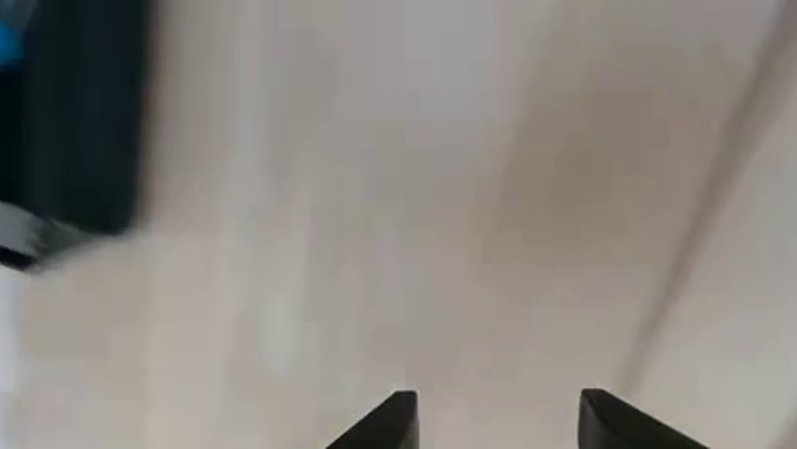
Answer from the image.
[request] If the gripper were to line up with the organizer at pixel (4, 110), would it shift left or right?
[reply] Should be left.
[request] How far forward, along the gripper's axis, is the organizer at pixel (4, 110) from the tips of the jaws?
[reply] Still 7.3cm.
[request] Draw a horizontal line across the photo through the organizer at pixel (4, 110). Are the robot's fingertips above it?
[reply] No.
